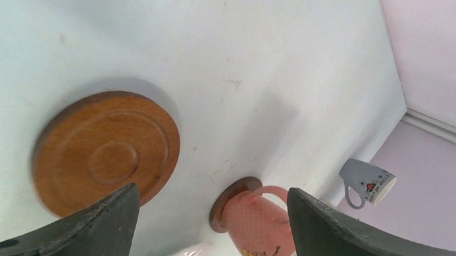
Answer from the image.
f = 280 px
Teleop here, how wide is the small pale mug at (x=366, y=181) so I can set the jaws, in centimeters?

Maybe 9.2 cm.

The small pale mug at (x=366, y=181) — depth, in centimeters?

Roughly 54.6 cm from the viewpoint.

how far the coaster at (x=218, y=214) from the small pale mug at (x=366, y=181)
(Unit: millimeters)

Best guess: 348 mm.

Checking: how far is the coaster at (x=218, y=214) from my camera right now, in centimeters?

It's roughly 35.4 cm from the lens.

